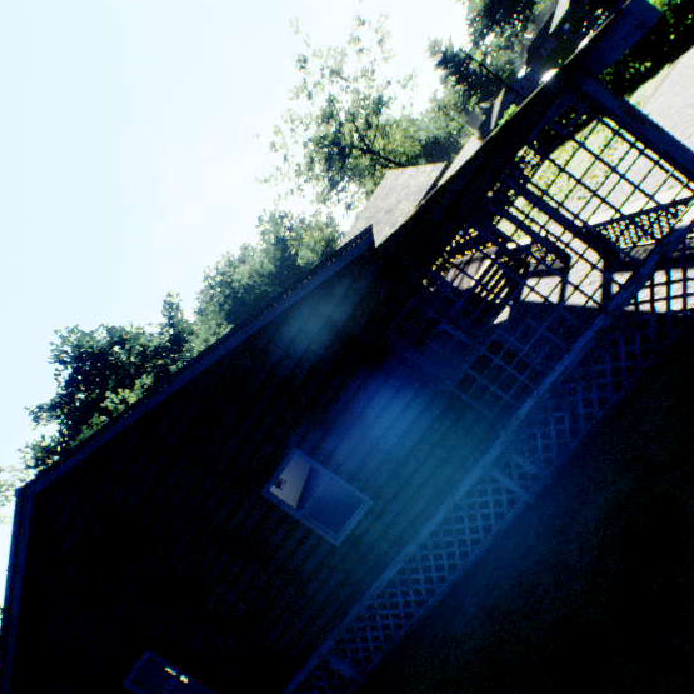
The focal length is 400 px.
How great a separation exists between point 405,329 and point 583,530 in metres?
11.4

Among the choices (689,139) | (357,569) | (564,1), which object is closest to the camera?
(357,569)

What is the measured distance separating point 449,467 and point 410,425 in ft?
3.00

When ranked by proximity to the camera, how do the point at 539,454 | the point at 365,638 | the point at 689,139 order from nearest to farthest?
the point at 539,454, the point at 365,638, the point at 689,139

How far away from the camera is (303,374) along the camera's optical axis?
621 cm

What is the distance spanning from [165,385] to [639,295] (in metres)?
8.20

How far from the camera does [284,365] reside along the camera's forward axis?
621 centimetres

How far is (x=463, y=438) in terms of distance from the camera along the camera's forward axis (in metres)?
6.17

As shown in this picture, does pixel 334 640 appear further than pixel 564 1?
No

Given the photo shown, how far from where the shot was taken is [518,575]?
5512mm

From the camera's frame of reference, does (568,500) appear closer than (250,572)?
Yes

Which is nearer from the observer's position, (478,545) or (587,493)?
(587,493)

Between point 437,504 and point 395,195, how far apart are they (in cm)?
1403

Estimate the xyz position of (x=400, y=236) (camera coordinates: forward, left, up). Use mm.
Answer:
(5338, -699, 1426)

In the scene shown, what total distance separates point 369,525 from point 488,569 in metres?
1.94

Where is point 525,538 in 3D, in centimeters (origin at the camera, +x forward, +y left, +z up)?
(586, -266, -287)

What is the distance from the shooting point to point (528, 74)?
6940cm

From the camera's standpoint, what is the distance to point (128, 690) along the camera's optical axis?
7339mm

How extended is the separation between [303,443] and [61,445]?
49.5m

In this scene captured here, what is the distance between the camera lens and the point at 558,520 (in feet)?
18.2

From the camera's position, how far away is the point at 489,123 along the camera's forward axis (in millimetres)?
74537

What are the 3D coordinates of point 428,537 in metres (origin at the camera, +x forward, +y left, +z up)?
(6.54, -1.35, -3.19)

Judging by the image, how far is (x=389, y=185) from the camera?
61.3 ft
